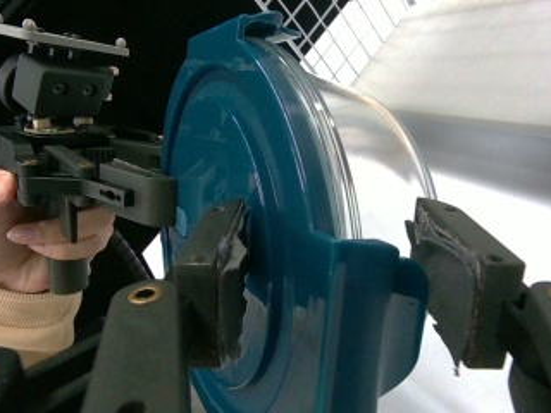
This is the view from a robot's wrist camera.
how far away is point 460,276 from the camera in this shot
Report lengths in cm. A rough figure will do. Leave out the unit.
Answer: 7
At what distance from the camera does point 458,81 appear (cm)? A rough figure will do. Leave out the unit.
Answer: 30
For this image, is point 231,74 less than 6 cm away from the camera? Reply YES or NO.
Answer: NO
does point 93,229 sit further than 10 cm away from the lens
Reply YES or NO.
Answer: YES
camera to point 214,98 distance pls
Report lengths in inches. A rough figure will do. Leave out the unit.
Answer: 5
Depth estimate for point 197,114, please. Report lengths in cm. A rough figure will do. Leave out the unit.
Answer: 14
